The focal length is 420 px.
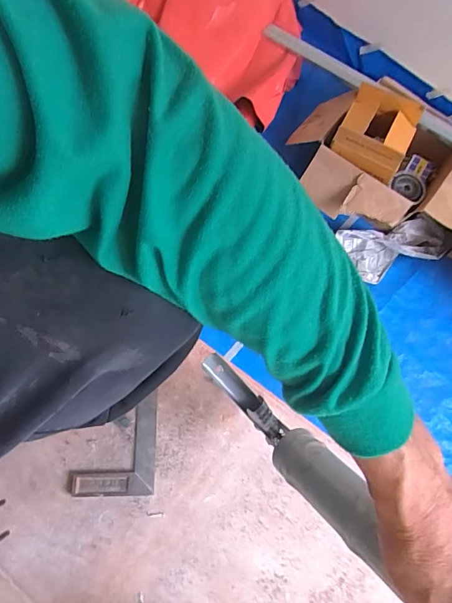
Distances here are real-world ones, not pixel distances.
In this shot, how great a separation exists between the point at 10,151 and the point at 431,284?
1.36 metres

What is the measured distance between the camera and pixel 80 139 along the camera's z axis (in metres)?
0.15

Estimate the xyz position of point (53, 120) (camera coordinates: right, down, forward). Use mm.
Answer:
(-62, -65, 149)

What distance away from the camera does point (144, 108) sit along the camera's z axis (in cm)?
16.3

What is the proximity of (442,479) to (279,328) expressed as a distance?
0.477 feet

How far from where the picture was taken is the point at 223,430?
55.5cm

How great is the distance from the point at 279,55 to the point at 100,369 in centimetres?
139.5

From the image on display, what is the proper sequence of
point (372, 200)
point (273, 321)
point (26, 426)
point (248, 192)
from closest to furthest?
point (248, 192) → point (273, 321) → point (26, 426) → point (372, 200)

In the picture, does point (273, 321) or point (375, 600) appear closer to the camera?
point (273, 321)

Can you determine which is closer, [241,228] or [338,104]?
[241,228]

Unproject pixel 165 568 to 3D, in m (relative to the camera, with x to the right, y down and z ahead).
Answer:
(-0.073, 0.323, 0.506)

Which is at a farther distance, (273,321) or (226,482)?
(226,482)

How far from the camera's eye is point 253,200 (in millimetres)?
188

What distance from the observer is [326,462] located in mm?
401

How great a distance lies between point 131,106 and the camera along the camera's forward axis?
0.16m

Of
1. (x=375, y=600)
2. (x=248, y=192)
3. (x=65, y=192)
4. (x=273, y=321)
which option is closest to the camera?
(x=65, y=192)

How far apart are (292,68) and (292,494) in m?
1.28

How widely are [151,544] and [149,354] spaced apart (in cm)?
38.9

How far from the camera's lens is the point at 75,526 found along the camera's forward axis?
521 mm

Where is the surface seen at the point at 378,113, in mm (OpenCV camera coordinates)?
(431, -533, 1183)

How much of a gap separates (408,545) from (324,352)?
138 mm

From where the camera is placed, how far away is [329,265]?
211 millimetres

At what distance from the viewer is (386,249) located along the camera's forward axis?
1.31 m
